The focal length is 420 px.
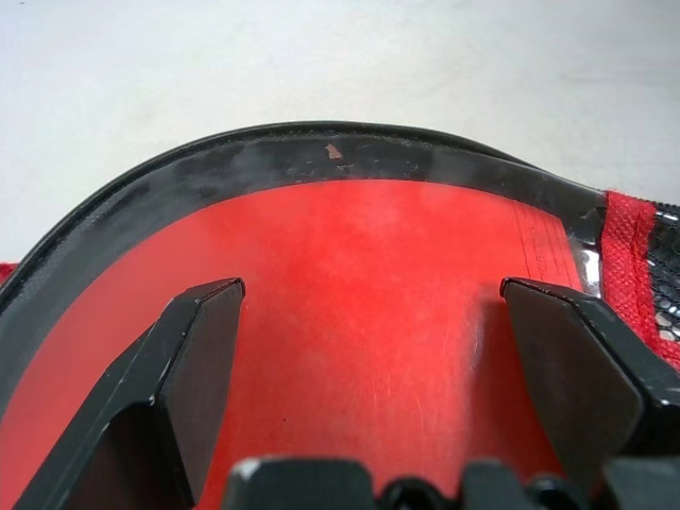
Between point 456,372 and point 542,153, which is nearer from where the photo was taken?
point 456,372

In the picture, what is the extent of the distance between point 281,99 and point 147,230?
8.5 centimetres

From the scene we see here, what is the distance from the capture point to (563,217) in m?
0.120

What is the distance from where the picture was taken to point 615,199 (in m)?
0.118

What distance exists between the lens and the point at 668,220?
114mm

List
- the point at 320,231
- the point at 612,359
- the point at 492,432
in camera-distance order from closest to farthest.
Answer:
the point at 612,359
the point at 492,432
the point at 320,231

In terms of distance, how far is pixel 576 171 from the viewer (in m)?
0.145

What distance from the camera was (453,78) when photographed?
17.8 cm

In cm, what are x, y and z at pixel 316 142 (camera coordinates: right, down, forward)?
(-0.8, -3.9, 14.2)

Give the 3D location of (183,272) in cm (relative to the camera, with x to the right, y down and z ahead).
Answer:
(-4.5, 0.4, 11.9)

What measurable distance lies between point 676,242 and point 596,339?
0.070m

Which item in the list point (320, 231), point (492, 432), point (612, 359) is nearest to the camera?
point (612, 359)

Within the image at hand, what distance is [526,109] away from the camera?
163mm

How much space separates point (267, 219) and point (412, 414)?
0.070m

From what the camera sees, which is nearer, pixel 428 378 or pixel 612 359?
pixel 612 359

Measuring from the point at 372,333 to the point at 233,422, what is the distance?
3.9 centimetres

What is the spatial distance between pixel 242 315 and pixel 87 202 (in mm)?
63

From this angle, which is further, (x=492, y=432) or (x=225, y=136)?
(x=225, y=136)

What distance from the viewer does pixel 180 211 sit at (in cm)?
13.1

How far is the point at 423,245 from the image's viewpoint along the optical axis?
119 mm

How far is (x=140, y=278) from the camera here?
11.8 cm

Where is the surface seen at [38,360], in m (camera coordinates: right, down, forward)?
(-0.076, 0.026, 0.105)

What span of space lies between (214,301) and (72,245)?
0.209 feet
